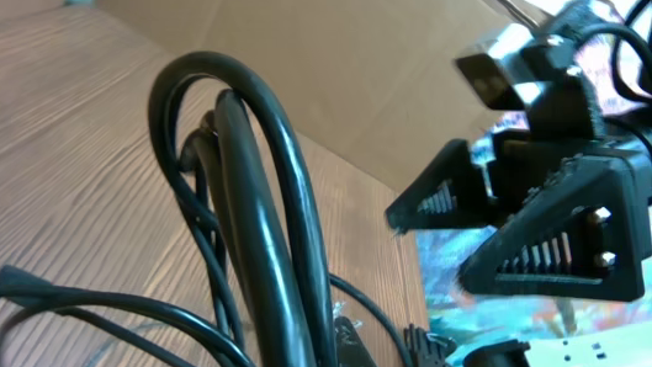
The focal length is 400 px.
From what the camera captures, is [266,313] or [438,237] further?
[438,237]

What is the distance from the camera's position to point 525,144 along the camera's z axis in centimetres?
24.1

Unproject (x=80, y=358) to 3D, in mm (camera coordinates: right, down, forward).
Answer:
(-215, 154, 347)

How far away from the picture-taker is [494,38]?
0.700 feet

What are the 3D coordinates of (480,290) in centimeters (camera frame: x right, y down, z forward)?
(6.8, 4.7, 17.6)

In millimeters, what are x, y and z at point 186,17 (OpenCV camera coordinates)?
(-270, -322, 782)

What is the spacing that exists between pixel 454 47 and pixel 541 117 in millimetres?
594

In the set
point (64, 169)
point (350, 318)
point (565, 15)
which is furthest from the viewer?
point (350, 318)

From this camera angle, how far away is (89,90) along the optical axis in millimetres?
603

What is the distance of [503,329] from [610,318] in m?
0.290

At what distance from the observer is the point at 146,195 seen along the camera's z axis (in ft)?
1.709

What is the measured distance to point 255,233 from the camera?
0.224 ft

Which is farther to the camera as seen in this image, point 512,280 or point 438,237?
point 438,237

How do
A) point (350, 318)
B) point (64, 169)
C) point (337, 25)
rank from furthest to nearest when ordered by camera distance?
point (337, 25) → point (350, 318) → point (64, 169)

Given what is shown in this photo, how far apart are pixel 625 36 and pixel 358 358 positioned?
0.225 m

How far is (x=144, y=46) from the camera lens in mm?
787

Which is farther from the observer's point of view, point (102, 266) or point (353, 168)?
point (353, 168)

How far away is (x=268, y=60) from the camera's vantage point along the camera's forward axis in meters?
0.813

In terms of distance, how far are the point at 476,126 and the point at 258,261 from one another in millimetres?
859

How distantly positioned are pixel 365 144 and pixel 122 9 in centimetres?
56.0

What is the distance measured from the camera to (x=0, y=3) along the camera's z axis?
0.581 metres

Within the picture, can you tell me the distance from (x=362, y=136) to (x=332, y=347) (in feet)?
2.725

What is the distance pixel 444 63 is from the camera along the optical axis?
784 millimetres
